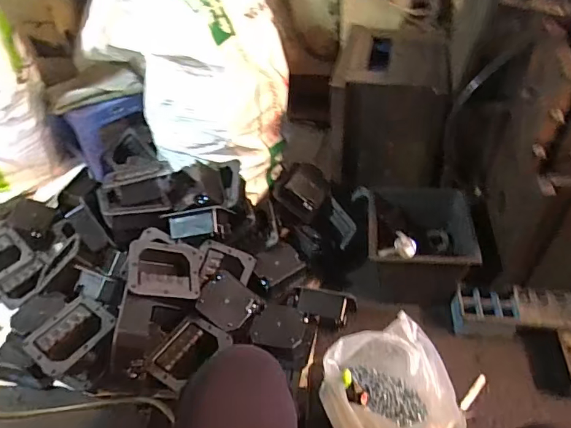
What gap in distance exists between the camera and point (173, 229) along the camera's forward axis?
1080 millimetres

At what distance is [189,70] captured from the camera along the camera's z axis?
112.3 centimetres

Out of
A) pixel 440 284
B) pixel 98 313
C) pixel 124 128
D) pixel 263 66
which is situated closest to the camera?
pixel 98 313

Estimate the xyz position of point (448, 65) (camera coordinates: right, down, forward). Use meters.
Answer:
(0.398, -0.363, 1.072)

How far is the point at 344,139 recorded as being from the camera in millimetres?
1165

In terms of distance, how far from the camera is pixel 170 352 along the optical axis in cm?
95.0

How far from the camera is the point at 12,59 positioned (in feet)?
4.561

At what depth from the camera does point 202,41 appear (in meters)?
1.112

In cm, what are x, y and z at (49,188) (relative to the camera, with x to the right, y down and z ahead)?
(-76.1, -8.3, 153.7)

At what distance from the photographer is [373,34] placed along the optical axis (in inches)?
48.51

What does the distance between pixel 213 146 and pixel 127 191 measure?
0.245 meters

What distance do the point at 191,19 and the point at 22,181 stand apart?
81.3 cm

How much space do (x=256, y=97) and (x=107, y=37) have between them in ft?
1.298

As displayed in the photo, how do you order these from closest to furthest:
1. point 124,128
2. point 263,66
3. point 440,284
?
1. point 440,284
2. point 263,66
3. point 124,128

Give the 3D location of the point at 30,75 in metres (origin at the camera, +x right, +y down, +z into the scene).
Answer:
(-0.791, -0.434, 1.481)

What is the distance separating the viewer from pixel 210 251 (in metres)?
1.092

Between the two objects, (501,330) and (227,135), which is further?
(227,135)

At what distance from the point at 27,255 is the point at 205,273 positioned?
1.713 feet

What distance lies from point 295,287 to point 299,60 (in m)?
0.758

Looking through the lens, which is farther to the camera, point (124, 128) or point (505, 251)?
point (124, 128)

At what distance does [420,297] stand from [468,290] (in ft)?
0.393

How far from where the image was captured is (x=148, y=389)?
0.950 m

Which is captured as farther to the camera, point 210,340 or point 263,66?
point 263,66
